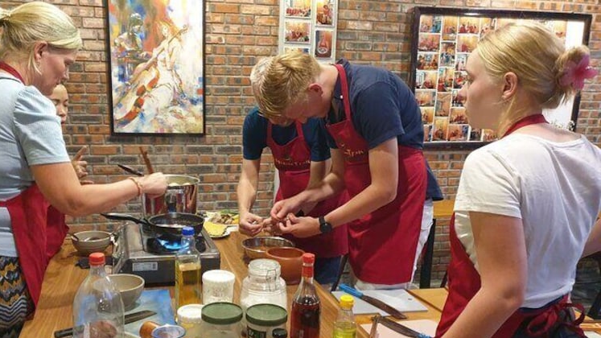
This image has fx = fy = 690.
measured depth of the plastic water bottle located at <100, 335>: 1.54 m
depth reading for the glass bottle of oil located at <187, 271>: 1.83 m
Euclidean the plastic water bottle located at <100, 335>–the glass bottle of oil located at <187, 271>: 0.36 m
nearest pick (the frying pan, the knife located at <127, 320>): the knife
